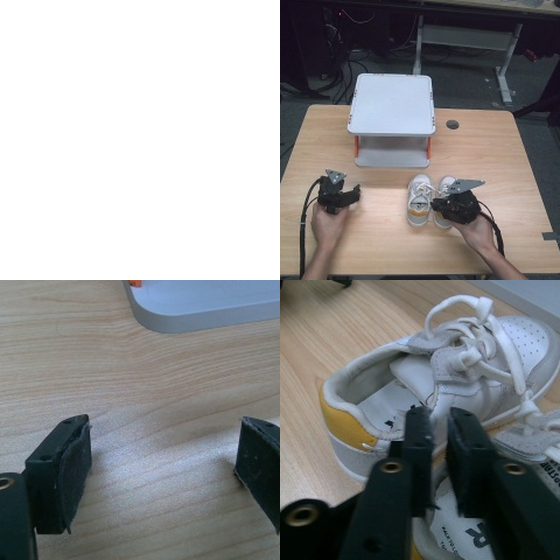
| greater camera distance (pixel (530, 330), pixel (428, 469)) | Pixel (530, 330). |
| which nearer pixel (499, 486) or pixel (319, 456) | Pixel (499, 486). |
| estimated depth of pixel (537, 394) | 6.2 inches. |
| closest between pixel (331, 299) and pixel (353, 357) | Pixel (353, 357). |
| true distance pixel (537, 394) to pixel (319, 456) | 5.9 inches. |
